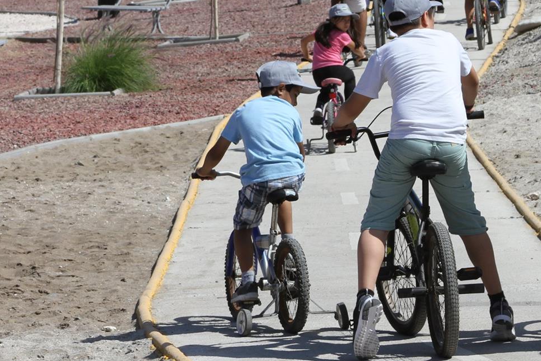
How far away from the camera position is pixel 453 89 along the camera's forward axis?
21.4 ft

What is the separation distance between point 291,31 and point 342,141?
14.7 metres

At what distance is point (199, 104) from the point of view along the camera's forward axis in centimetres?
1576

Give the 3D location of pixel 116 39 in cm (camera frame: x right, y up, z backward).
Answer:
(-193, 176, -1774)

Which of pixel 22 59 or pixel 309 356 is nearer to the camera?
pixel 309 356

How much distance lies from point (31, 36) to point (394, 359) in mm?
17318

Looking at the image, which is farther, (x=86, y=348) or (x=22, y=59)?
(x=22, y=59)

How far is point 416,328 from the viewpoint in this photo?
279 inches

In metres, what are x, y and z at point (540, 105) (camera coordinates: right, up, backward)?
(2.59, 0.72, -13.77)

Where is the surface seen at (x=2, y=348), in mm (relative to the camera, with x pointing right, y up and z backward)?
(-1454, -912, -7735)

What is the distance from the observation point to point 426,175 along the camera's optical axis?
6424mm

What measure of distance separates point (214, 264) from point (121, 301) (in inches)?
27.7

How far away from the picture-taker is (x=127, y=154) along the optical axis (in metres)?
13.2

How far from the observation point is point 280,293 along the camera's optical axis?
7.39 metres

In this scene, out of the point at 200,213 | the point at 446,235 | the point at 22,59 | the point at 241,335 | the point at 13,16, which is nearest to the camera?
the point at 446,235

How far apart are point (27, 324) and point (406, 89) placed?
2.98m

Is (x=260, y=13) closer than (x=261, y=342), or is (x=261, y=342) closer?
(x=261, y=342)

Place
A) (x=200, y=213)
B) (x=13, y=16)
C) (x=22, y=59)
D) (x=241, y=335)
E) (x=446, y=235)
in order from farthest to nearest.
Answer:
(x=13, y=16) > (x=22, y=59) > (x=200, y=213) > (x=241, y=335) > (x=446, y=235)

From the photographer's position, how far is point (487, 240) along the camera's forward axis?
665cm

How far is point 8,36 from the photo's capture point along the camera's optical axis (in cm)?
2328

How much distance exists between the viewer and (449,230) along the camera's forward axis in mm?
6722

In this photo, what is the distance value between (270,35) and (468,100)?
48.3 ft

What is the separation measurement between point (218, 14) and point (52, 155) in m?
11.7
